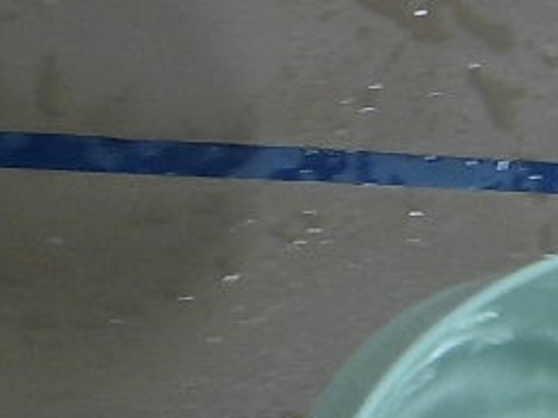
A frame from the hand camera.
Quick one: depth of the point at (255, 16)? about 290mm
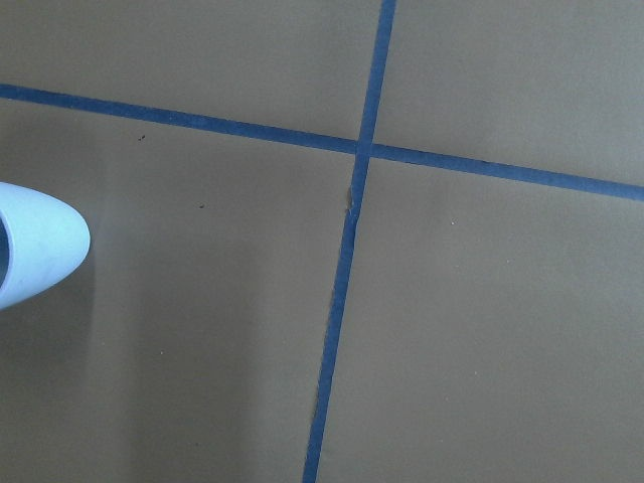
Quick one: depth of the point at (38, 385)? about 345mm
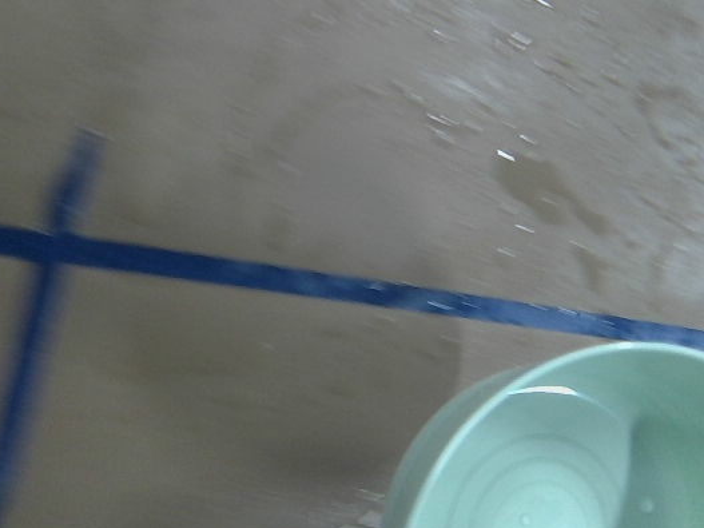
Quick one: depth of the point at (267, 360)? about 222mm
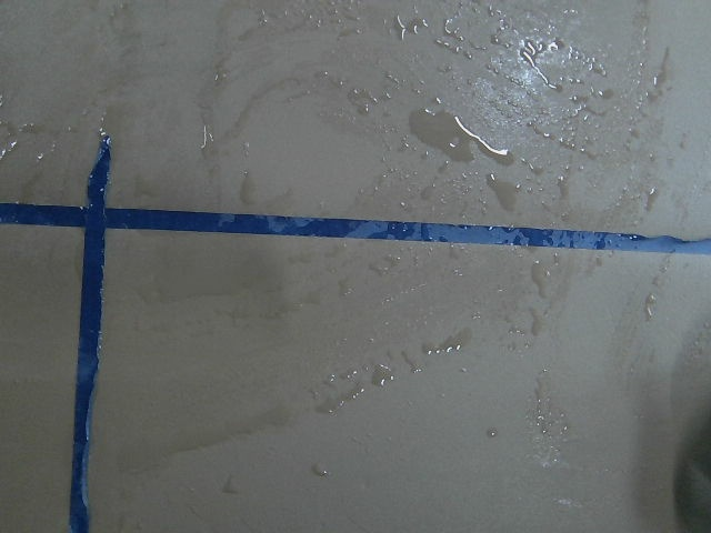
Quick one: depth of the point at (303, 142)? about 272mm
